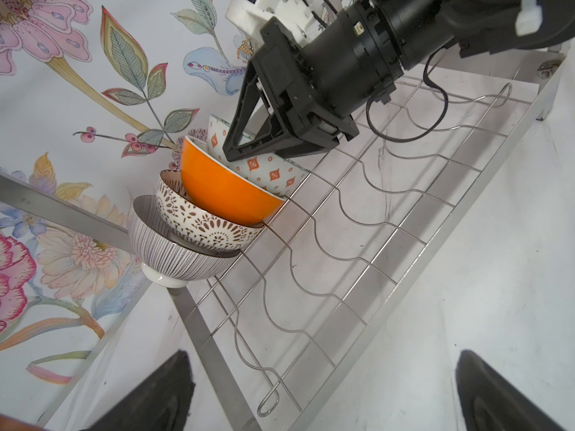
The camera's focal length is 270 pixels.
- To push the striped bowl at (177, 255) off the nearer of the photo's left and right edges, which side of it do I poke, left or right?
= right
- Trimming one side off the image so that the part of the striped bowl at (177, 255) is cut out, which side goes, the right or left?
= left
